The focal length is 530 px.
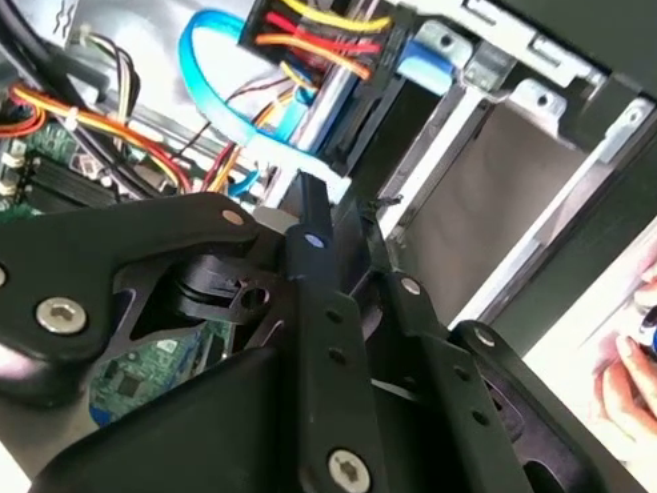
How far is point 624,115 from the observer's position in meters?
0.160

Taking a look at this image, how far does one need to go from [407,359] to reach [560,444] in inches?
1.21

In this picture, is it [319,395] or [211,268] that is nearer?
[319,395]

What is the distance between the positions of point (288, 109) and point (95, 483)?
21.0 cm

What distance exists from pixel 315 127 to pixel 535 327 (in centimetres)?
10.2

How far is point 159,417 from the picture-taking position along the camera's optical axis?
0.066m

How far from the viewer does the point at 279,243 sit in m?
0.118

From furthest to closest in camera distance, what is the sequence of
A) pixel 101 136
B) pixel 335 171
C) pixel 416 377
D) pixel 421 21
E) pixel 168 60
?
pixel 168 60 > pixel 101 136 > pixel 335 171 > pixel 421 21 > pixel 416 377

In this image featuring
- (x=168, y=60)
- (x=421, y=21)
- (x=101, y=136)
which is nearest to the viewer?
(x=421, y=21)

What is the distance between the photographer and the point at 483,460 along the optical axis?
0.076m

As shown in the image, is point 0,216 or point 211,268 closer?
point 211,268

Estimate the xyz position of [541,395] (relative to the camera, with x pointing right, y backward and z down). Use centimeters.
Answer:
(4.3, -10.9, 3.0)

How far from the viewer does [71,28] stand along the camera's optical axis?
0.244m

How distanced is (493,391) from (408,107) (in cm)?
9.8

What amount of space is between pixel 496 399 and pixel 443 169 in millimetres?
240

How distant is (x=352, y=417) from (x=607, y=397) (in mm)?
389

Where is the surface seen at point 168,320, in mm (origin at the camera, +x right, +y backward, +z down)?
(-32, -104, 15)

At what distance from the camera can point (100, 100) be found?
0.310 metres

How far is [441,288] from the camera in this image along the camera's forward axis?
270mm

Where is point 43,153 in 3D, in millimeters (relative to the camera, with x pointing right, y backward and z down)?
(-178, -315, -58)

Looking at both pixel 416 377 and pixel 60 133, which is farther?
pixel 60 133

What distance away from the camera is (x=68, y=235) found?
8.1cm

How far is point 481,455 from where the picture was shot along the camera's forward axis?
3.01 inches
